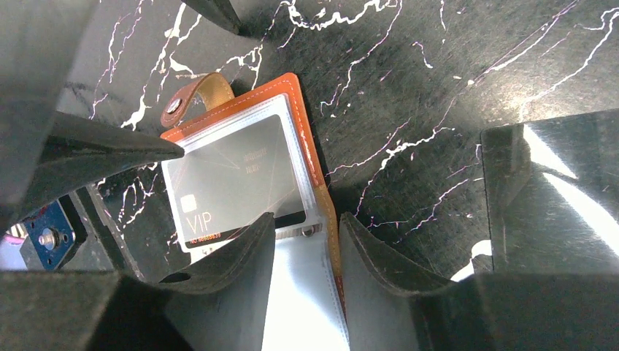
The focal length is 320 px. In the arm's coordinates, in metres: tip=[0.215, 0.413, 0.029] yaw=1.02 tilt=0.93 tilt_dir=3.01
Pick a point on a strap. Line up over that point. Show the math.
Strap: at (212, 87)
Where the gripper would land: (309, 218)
Error right in the image ≈ -0.057 m
Error up in the image ≈ 0.067 m
Image right, in the arm's axes = (cos(yaw), sin(yaw)) = (cos(1.02), sin(1.02)) = (0.523, 0.852)
Image up, in the arm's axes = (-sin(yaw), cos(yaw)) = (-0.852, 0.523)
Move = error right × image right + error up × image up = -0.057 × (0.523, 0.852) + 0.067 × (-0.852, 0.523) = (-0.087, -0.014) m
Target = tip + move = (0.215, 0.413) + (-0.087, -0.014) = (0.128, 0.399) m
Length of the move = √((-0.087)² + (-0.014)²) = 0.088 m
Lined up before moving (within 0.02 m)? 0.088 ≥ 0.02, so no
